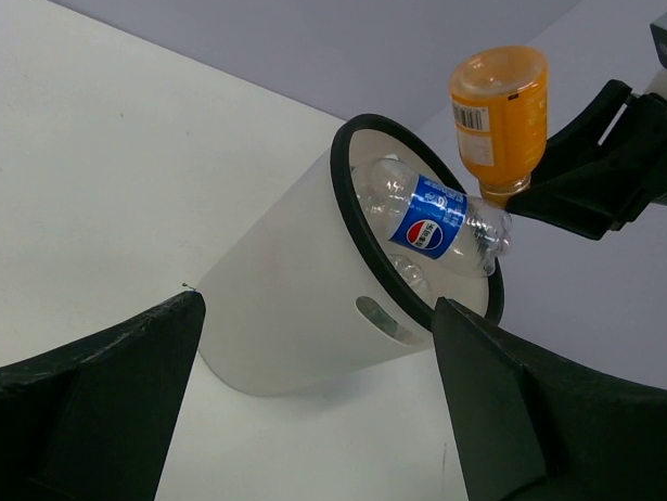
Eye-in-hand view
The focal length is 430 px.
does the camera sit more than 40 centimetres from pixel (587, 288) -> yep
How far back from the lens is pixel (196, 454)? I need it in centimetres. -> 36.8 centimetres
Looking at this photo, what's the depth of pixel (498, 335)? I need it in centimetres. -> 10.4 centimetres
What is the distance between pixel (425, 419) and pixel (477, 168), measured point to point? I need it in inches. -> 16.3 inches
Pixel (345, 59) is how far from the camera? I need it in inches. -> 28.3 inches
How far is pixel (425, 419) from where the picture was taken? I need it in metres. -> 0.606 metres
